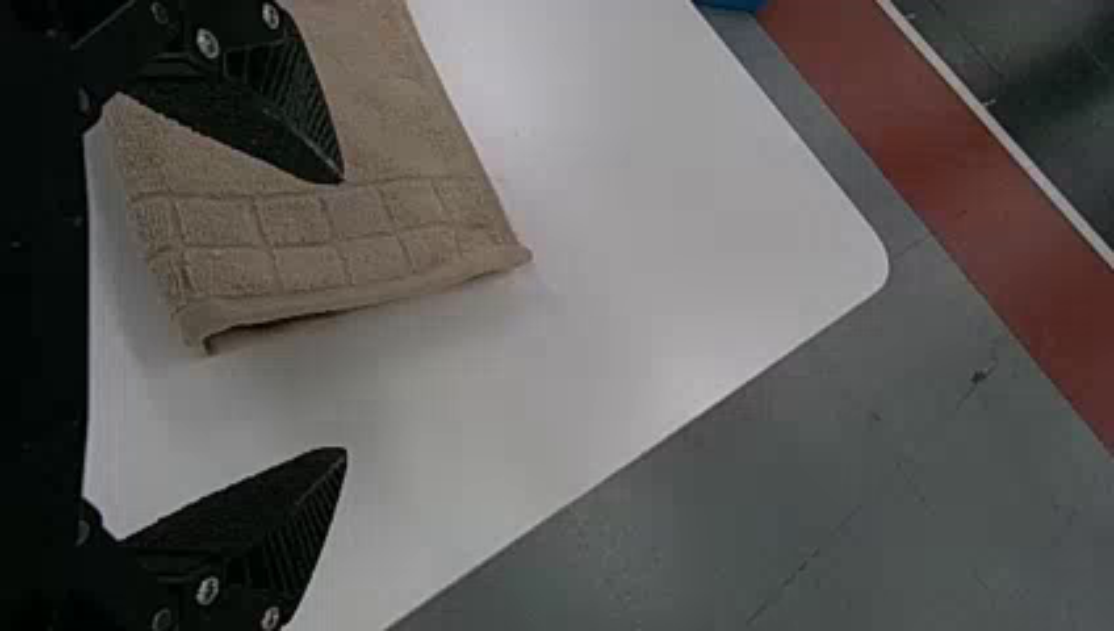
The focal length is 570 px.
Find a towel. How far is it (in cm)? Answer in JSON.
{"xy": [271, 248], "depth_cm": 24.1}
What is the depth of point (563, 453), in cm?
27.5
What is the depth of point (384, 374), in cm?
26.3
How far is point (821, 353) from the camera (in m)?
1.467
